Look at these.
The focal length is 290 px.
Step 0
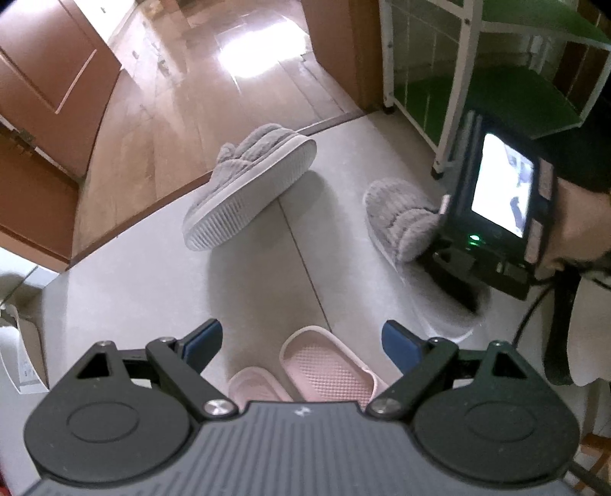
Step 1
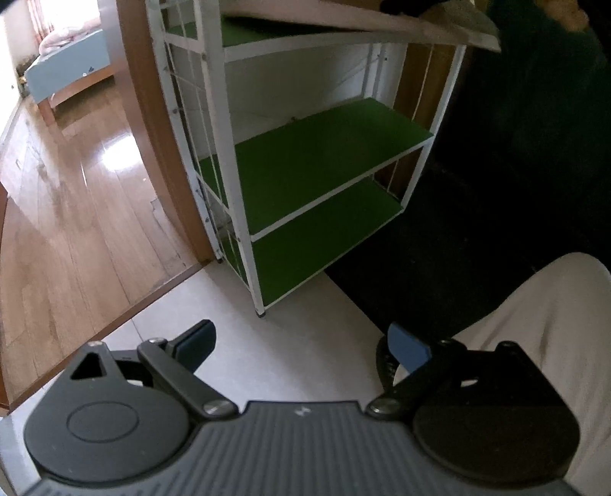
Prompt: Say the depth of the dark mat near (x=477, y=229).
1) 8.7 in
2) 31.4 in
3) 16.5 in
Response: 2

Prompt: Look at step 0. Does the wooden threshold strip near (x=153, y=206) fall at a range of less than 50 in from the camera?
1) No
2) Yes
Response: 2

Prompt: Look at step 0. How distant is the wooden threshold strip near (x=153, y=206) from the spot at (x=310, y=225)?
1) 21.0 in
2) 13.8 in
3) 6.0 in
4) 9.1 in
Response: 2

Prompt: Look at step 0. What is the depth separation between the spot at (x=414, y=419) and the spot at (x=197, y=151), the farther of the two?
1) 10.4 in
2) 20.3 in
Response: 2

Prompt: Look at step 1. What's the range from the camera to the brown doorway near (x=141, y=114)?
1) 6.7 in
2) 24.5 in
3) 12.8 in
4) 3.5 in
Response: 3

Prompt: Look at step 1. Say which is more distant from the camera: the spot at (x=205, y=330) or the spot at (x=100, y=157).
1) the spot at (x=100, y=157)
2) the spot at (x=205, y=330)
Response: 1

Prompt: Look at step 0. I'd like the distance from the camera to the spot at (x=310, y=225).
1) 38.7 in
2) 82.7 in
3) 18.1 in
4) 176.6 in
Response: 3

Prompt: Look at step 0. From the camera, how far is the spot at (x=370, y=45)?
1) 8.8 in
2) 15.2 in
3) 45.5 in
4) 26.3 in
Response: 2

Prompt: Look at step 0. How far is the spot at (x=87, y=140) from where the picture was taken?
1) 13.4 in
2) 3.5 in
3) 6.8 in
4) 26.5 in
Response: 4

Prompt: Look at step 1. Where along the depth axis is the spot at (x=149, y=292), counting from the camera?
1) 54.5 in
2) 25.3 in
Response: 2

